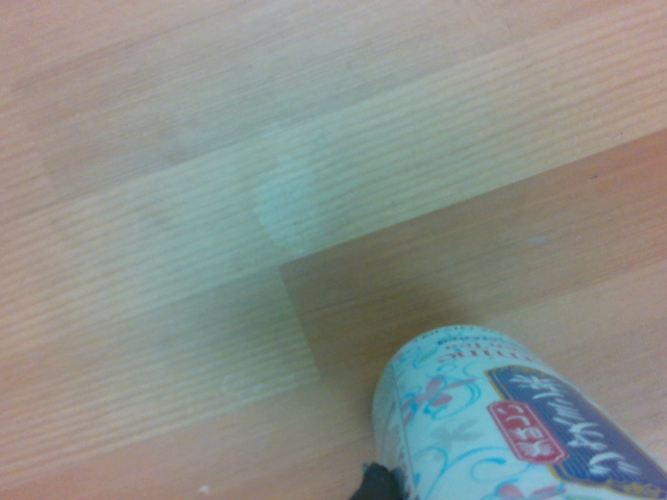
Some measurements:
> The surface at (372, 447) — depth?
~21.2 cm
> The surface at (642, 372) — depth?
~21.8 cm
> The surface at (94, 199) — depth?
~20.4 cm
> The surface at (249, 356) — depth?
~21.0 cm
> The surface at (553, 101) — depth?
~20.8 cm
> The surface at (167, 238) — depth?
~20.6 cm
